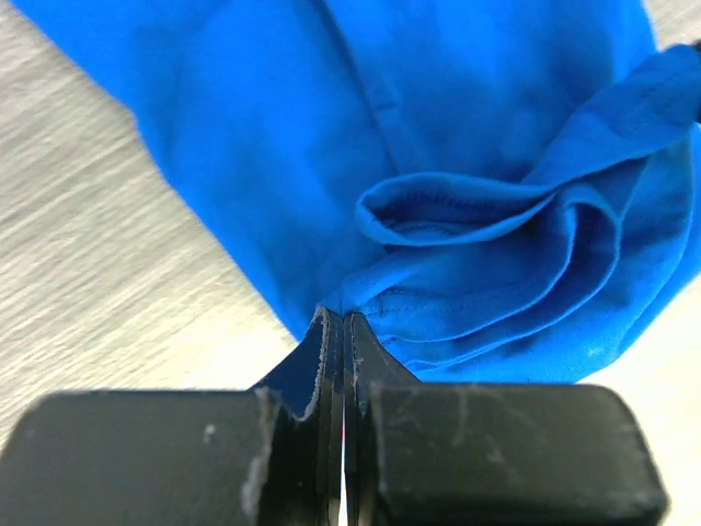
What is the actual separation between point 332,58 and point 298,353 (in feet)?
0.392

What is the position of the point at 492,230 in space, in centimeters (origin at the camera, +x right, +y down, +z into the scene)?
(4.9, -1.2, 15.0)

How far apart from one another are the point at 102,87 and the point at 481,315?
0.160 m

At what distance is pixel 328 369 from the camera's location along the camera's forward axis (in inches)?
3.55

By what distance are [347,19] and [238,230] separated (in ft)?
0.299

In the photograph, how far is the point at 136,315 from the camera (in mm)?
183

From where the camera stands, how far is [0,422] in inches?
7.23

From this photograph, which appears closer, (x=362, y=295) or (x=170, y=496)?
(x=170, y=496)

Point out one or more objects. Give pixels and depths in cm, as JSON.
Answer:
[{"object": "blue cloth", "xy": [330, 132], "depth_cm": 17.2}]

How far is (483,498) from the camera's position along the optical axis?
0.030m

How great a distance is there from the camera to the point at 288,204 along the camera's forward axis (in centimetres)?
17.5

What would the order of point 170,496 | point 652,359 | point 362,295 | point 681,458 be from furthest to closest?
point 681,458, point 652,359, point 362,295, point 170,496

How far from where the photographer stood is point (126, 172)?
0.548 feet

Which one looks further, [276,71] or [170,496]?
[276,71]

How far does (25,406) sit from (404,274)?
173 mm

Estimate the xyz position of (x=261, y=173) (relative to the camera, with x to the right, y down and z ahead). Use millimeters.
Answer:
(-36, -37, 171)

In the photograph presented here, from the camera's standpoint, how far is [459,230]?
6.26 inches

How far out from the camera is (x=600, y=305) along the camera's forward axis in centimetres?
16.1
